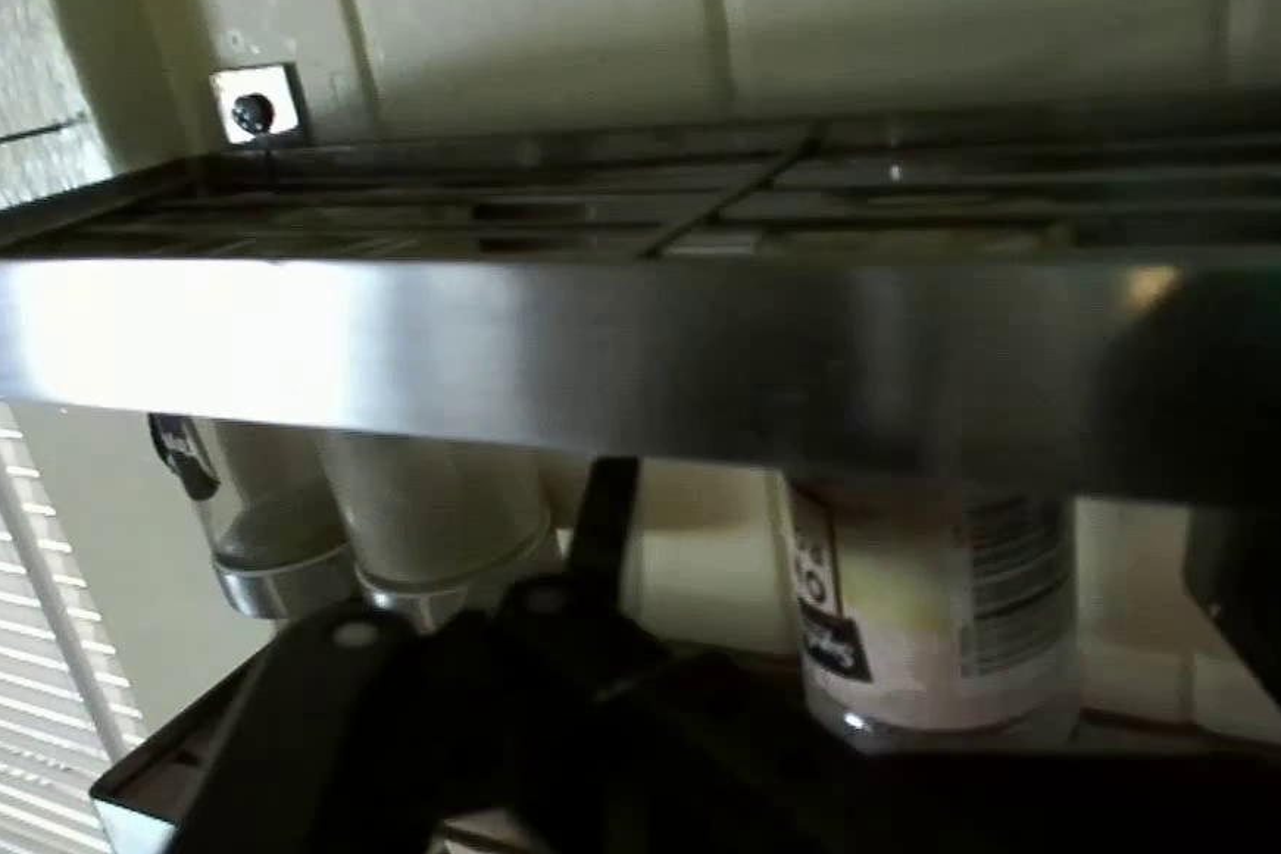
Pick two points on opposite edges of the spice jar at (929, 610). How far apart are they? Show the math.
True span ≈ 4.1 cm
Edge pixels: (796, 615), (1075, 605)
Apparent span = sqrt((1075 - 796)^2 + (615 - 605)^2) = 279 px
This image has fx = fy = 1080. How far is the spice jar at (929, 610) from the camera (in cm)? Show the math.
Distance = focal length * true span / apparent span = 1080 * 4.1 / 279 = 15.9 cm
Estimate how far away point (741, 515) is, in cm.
23.8
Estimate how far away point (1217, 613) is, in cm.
15.5
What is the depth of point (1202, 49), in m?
0.164
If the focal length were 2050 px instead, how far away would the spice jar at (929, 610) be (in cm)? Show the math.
Distance = focal length * true span / apparent span = 2050 * 4.1 / 279 = 30.1 cm
